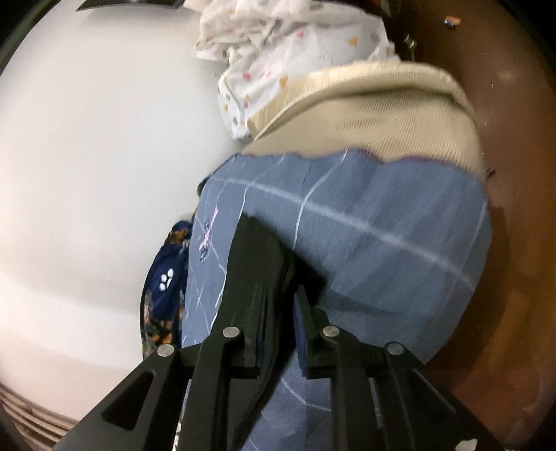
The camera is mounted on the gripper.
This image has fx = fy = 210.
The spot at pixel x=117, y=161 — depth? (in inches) 21.9 inches
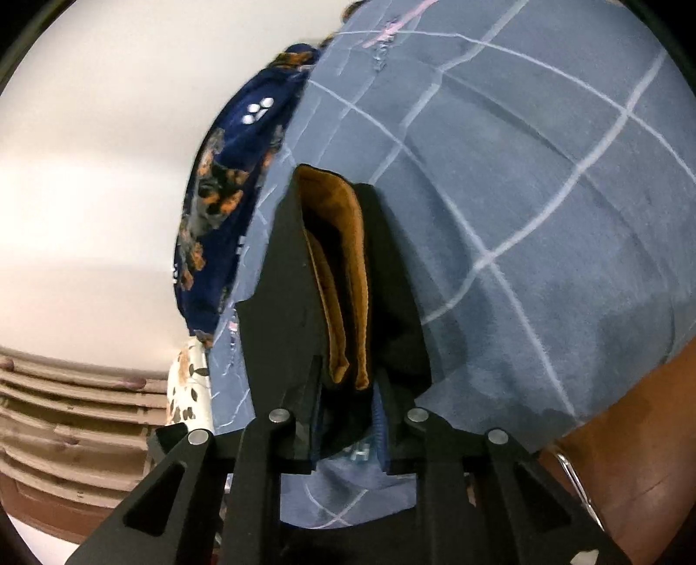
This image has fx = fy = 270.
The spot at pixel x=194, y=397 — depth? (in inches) 31.7 inches
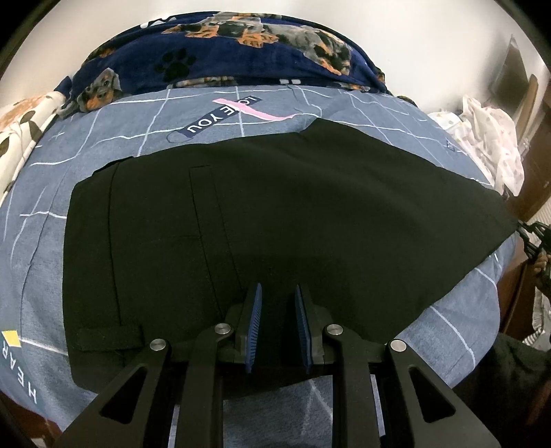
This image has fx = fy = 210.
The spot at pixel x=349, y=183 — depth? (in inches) 6.5 inches
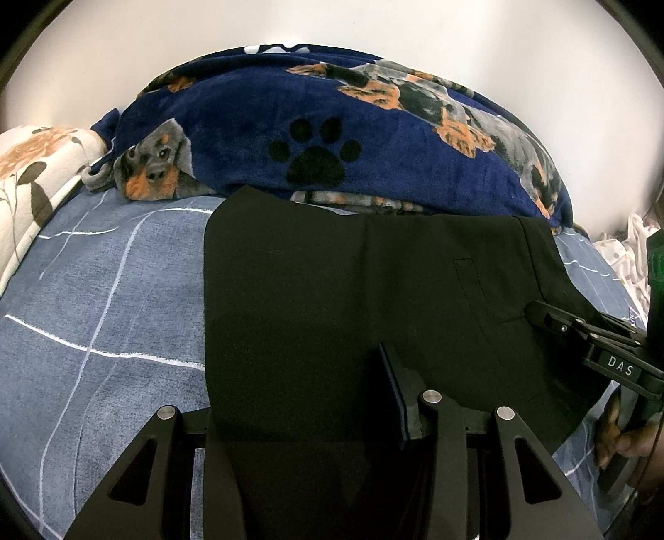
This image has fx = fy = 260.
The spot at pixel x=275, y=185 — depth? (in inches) 8.2 inches
